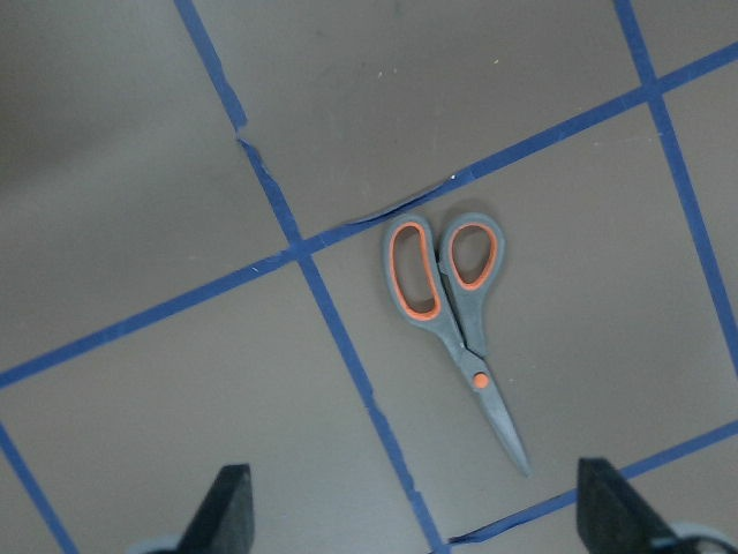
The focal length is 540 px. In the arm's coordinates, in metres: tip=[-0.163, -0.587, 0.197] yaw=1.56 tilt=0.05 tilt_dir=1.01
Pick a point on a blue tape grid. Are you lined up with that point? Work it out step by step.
Blue tape grid: at (652, 89)
Where the gripper would land: (379, 328)
Offset right in the picture ≈ 0.170 m
Offset up in the picture ≈ 0.148 m
Picture right, in the arm's axes = (cos(yaw), sin(yaw)) = (cos(1.56), sin(1.56)) = (0.011, 1.000)
Picture up, in the arm's axes = (-sin(yaw), cos(yaw)) = (-1.000, 0.011)
Move = offset right * picture right + offset up * picture up = 0.170 * (0.011, 1.000) + 0.148 * (-1.000, 0.011) = (-0.146, 0.172) m
New position = tip + move = (-0.163, -0.587) + (-0.146, 0.172) = (-0.309, -0.415) m
Distance to move = sqrt((-0.146)^2 + 0.172^2) = 0.226 m
Lined up (within 0.02 m)? 0.226 >= 0.02, so no
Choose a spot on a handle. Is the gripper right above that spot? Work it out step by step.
Handle: at (469, 293)
Where the gripper would land: (379, 328)
Offset right in the picture ≈ 0.057 m
Offset up in the picture ≈ 0.024 m
Picture right, in the arm's axes = (cos(yaw), sin(yaw)) = (cos(1.56), sin(1.56)) = (0.011, 1.000)
Picture up, in the arm's axes = (-sin(yaw), cos(yaw)) = (-1.000, 0.011)
Move = offset right * picture right + offset up * picture up = 0.057 * (0.011, 1.000) + 0.024 * (-1.000, 0.011) = (-0.023, 0.057) m
New position = tip + move = (-0.163, -0.587) + (-0.023, 0.057) = (-0.186, -0.530) m
Distance to move = sqrt((-0.023)^2 + 0.057^2) = 0.061 m
Lined up (within 0.02 m)? 0.061 >= 0.02, so no
